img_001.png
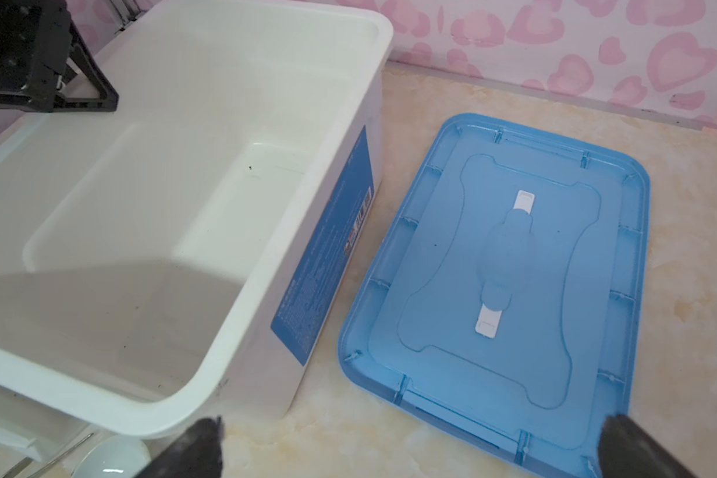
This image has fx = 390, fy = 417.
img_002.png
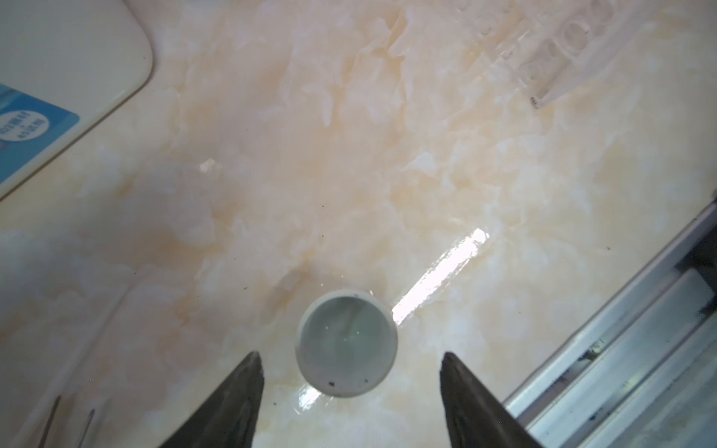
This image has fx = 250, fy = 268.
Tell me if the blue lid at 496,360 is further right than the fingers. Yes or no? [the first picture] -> yes
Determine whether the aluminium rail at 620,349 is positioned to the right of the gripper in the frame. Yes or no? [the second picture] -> yes
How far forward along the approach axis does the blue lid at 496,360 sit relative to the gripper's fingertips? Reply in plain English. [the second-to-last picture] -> 19.3 cm.
